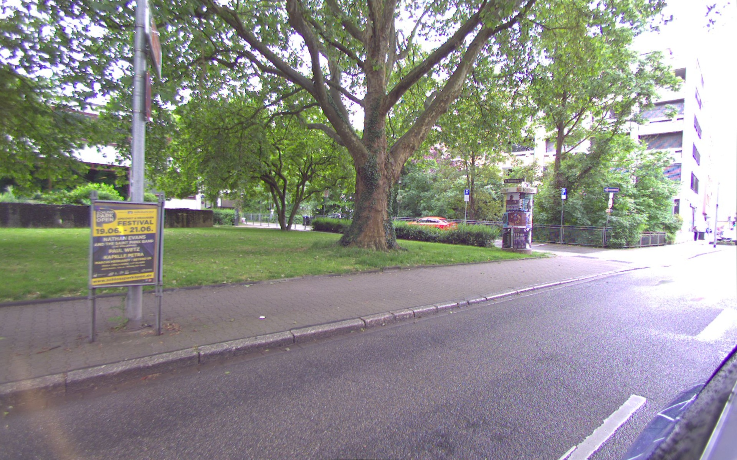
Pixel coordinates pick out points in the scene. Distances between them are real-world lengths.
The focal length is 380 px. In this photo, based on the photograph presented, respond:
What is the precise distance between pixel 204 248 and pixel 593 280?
11.8 meters

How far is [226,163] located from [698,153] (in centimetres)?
5073

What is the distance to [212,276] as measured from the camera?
7.53m

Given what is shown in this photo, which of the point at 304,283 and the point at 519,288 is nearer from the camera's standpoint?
the point at 304,283

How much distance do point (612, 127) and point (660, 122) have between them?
855 inches

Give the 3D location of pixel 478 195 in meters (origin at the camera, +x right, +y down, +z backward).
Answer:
(9.75, -2.49, -32.51)

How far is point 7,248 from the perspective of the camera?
10.4 m

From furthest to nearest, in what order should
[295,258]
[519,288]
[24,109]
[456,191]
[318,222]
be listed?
[456,191], [318,222], [24,109], [295,258], [519,288]

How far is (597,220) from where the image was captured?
2460cm

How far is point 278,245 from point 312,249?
207 cm

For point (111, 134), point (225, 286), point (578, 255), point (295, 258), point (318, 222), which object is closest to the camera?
point (225, 286)

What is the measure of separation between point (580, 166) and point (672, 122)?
21.6 m

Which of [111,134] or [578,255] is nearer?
[111,134]

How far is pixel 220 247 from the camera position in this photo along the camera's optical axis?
1293 cm

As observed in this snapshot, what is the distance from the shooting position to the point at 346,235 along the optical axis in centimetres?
1230

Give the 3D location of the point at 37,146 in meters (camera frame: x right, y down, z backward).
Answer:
(-12.32, -2.89, -14.37)

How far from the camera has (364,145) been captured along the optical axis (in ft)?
38.9

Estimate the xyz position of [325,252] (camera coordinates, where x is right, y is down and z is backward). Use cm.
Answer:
(-116, 77, -1150)

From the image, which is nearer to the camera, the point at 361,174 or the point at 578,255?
the point at 361,174

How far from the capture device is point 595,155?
24119 mm

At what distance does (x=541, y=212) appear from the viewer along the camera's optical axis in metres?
26.3

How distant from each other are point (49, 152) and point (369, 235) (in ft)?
35.6

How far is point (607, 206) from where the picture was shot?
2490 cm
